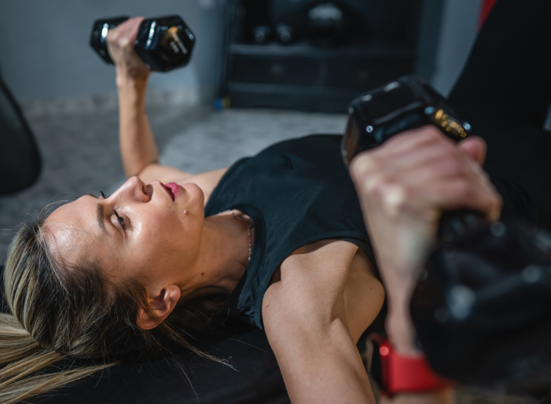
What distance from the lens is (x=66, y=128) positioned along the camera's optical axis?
3640 mm

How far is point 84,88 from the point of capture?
399 cm

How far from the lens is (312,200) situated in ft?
3.73

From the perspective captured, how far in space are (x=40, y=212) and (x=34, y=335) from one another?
274mm

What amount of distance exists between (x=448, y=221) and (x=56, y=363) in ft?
3.14

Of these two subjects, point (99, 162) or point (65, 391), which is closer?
point (65, 391)

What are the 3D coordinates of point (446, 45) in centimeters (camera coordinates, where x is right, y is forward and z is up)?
(131, 396, 121)

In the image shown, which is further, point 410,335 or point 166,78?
point 166,78

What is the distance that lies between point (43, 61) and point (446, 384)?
3.99 meters

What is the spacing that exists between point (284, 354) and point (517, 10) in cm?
128

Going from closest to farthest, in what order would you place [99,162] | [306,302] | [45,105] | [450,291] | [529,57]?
[450,291] → [306,302] → [529,57] → [99,162] → [45,105]

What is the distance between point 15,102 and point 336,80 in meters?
2.30

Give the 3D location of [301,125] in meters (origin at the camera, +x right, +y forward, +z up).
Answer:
(0.19, 3.71, 0.56)

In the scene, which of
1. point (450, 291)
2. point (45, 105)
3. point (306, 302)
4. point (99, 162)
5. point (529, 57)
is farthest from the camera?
point (45, 105)

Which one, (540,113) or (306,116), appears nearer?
(540,113)

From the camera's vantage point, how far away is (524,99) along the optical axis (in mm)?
1595

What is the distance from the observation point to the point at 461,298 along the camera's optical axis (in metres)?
0.46

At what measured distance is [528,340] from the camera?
1.53 ft

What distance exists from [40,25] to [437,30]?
300 centimetres

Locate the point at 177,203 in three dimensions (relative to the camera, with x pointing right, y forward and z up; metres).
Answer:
(-0.21, 1.09, 0.00)

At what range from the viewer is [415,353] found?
529mm

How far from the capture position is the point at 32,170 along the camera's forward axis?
99.0 inches

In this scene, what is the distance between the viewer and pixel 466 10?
3764mm
